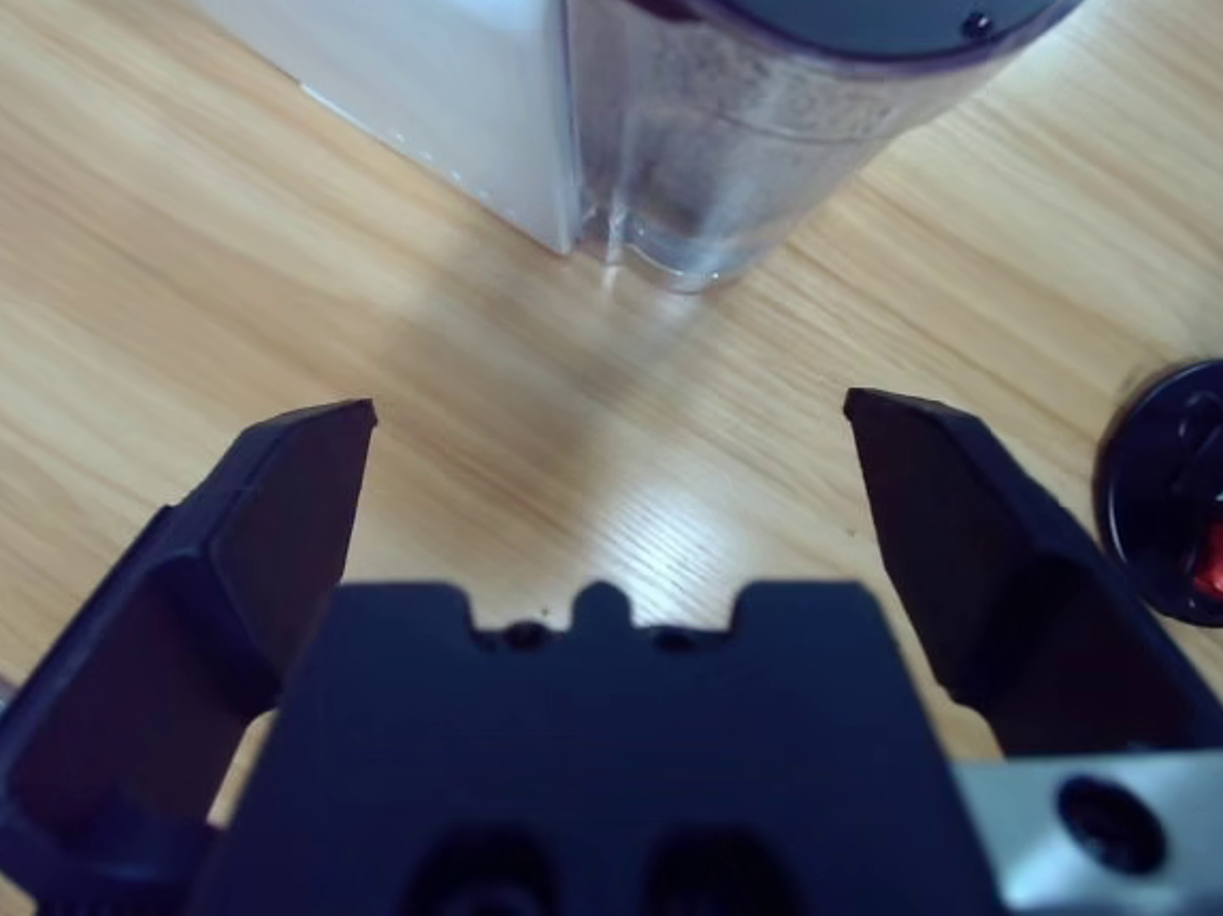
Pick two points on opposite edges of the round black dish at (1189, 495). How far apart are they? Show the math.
True size: about 10.4 cm
Opposite edges: (1178, 365), (1178, 618)
Size in pixels = 618 - 365 = 253 px
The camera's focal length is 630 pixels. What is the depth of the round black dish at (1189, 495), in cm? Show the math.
Distance = focal length * true size / size in pixels = 630 * 10.4 / 253 = 25.9 cm
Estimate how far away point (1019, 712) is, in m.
0.080
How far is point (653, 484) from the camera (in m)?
0.259
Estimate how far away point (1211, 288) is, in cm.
26.1
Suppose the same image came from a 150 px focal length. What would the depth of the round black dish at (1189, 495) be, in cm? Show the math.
Distance = focal length * true size / size in pixels = 150 * 10.4 / 253 = 6.2 cm
